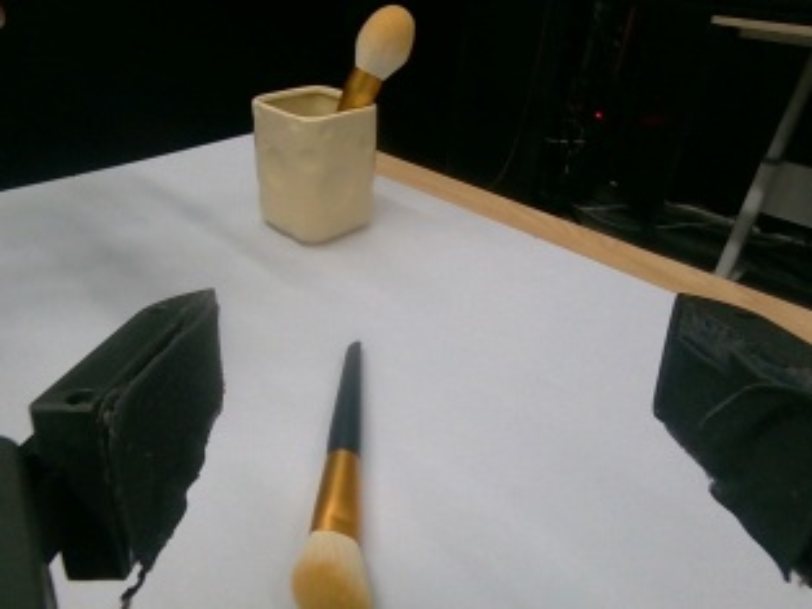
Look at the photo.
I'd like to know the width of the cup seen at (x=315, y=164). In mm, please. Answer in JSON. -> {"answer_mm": 96}
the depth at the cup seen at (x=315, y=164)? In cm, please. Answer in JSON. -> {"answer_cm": 43.1}
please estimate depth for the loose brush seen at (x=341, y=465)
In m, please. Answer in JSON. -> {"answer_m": 0.267}
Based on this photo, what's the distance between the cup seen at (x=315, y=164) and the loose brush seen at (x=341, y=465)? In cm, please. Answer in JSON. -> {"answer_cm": 24.6}
